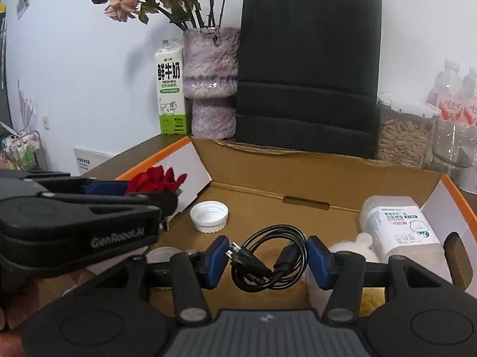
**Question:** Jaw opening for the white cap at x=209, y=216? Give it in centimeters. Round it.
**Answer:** I'd estimate 4 centimeters.

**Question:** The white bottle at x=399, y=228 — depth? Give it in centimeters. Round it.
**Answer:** 20 centimeters.

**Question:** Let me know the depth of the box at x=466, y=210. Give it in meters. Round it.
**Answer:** Roughly 0.18 meters from the viewpoint.

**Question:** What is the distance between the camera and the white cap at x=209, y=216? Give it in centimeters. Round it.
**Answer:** The white cap at x=209, y=216 sits about 26 centimeters away.

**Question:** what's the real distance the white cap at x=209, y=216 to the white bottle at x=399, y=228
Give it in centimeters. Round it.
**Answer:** Approximately 19 centimeters.

